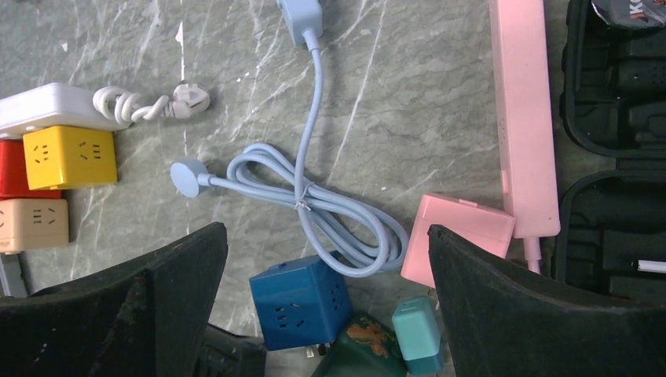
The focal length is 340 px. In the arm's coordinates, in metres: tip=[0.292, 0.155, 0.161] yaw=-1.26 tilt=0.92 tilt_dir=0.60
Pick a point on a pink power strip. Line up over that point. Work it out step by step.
Pink power strip: at (535, 127)
Going straight down, the gripper lands at: (395, 209)
Error right in the picture ≈ 0.099 m
Error up in the picture ≈ 0.056 m
Picture right, in the arm's axes = (cos(yaw), sin(yaw)) = (cos(-1.26), sin(-1.26)) = (0.306, -0.952)
Picture up, in the arm's axes = (-sin(yaw), cos(yaw)) = (0.952, 0.306)
Move = error right × picture right + error up × picture up = 0.099 × (0.306, -0.952) + 0.056 × (0.952, 0.306) = (0.084, -0.077) m
Goal = tip + move = (0.292, 0.155) + (0.084, -0.077) = (0.376, 0.078) m
Length of the move = √(0.084² + (-0.077)²) = 0.114 m
Lined up before moving (within 0.02 m)? 0.114 ≥ 0.02, so no
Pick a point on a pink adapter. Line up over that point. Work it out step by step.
Pink adapter: at (481, 224)
Going straight down, the gripper lands at: (395, 209)
Error right in the picture ≈ 0.067 m
Error up in the picture ≈ -0.005 m
Picture right, in the arm's axes = (cos(yaw), sin(yaw)) = (cos(-1.26), sin(-1.26)) = (0.306, -0.952)
Picture up, in the arm's axes = (-sin(yaw), cos(yaw)) = (0.952, 0.306)
Move = error right × picture right + error up × picture up = 0.067 × (0.306, -0.952) + (-0.005) × (0.952, 0.306) = (0.016, -0.065) m
Goal = tip + move = (0.292, 0.155) + (0.016, -0.065) = (0.308, 0.090) m
Length of the move = √(0.016² + (-0.065)²) = 0.067 m
Lined up before moving (within 0.02 m)? 0.067 ≥ 0.02, so no
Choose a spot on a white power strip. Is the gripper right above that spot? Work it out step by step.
White power strip: at (54, 105)
Going straight down, the gripper lands at: (395, 209)
Error right in the picture ≈ -0.296 m
Error up in the picture ≈ 0.093 m
Picture right, in the arm's axes = (cos(yaw), sin(yaw)) = (cos(-1.26), sin(-1.26)) = (0.306, -0.952)
Picture up, in the arm's axes = (-sin(yaw), cos(yaw)) = (0.952, 0.306)
Move = error right × picture right + error up × picture up = -0.296 × (0.306, -0.952) + 0.093 × (0.952, 0.306) = (-0.002, 0.310) m
Goal = tip + move = (0.292, 0.155) + (-0.002, 0.310) = (0.290, 0.465) m
Length of the move = √((-0.002)² + 0.310²) = 0.310 m
Lined up (within 0.02 m)? 0.310 ≥ 0.02, so no
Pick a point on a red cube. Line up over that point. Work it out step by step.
Red cube: at (15, 190)
Going straight down, the gripper lands at: (395, 209)
Error right in the picture ≈ -0.399 m
Error up in the picture ≈ 0.014 m
Picture right, in the arm's axes = (cos(yaw), sin(yaw)) = (cos(-1.26), sin(-1.26)) = (0.306, -0.952)
Picture up, in the arm's axes = (-sin(yaw), cos(yaw)) = (0.952, 0.306)
Move = error right × picture right + error up × picture up = -0.399 × (0.306, -0.952) + 0.014 × (0.952, 0.306) = (-0.109, 0.384) m
Goal = tip + move = (0.292, 0.155) + (-0.109, 0.384) = (0.183, 0.539) m
Length of the move = √((-0.109)² + 0.384²) = 0.399 m
Lined up before moving (within 0.02 m)? 0.399 ≥ 0.02, so no
